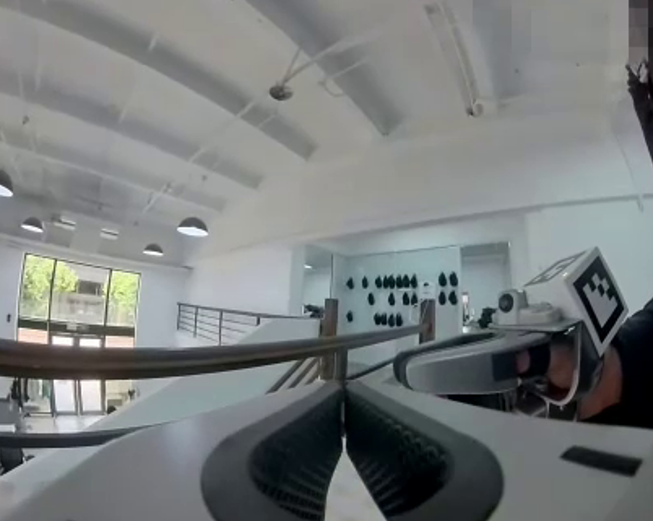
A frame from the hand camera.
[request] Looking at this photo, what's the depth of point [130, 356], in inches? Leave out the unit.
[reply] 20.6
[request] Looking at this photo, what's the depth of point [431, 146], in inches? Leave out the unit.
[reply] 109.6
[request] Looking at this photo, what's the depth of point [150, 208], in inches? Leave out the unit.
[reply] 212.6
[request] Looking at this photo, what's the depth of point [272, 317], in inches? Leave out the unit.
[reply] 169.2
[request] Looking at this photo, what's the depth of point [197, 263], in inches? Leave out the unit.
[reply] 251.4
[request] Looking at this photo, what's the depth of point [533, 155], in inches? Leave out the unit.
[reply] 78.3
